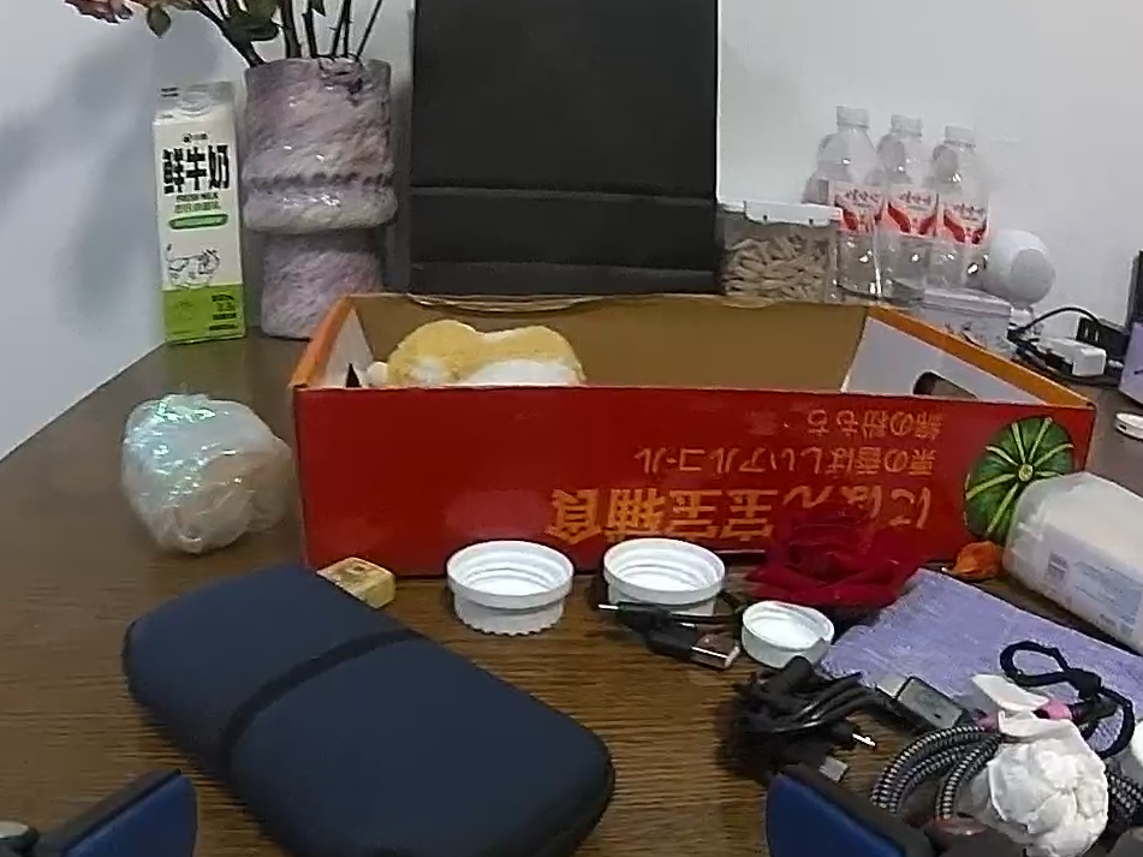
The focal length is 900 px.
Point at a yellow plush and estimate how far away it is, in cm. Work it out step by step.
Location: (446, 353)
Opposite edges: (392, 353), (573, 353)
Span in pixels = 573 - 392 = 181 px
Real span ≈ 9.6 cm
Depth = focal length * real span / span in pixels = 900 * 9.6 / 181 = 47.7 cm
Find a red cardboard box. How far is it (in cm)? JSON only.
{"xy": [714, 418], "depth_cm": 30.7}
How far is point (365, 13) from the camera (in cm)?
71.3
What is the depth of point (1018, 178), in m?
0.772
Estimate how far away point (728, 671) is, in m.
0.274
